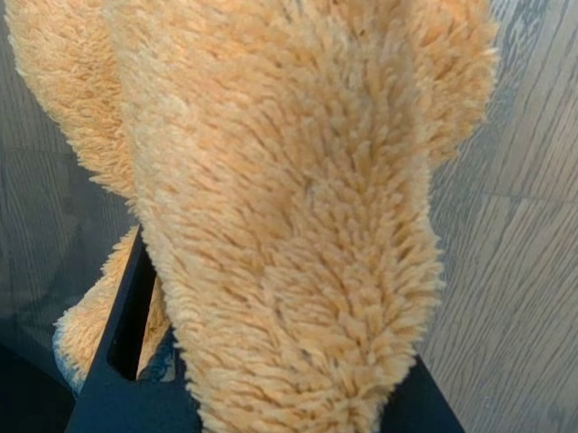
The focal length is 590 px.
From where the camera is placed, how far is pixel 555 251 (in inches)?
19.55

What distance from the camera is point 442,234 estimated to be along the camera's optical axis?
0.48 m

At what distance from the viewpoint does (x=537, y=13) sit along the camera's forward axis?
40.5cm

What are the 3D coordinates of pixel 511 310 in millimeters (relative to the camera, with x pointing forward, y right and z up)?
(521, 181, -78)

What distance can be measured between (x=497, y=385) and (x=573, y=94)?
269 millimetres

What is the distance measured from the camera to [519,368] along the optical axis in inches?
21.88

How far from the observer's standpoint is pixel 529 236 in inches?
19.14

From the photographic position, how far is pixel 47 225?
0.46 metres

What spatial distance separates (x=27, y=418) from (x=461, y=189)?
1.300 ft

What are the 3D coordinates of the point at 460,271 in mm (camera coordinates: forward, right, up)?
(495, 134, -44)

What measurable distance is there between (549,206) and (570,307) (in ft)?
0.34

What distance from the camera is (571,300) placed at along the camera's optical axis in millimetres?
523

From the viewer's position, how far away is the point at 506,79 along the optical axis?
1.388ft

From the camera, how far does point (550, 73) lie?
0.42 meters

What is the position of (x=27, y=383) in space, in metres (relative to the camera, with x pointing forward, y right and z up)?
(0.498, -0.236, -0.152)

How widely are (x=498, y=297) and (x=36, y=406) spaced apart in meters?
0.40
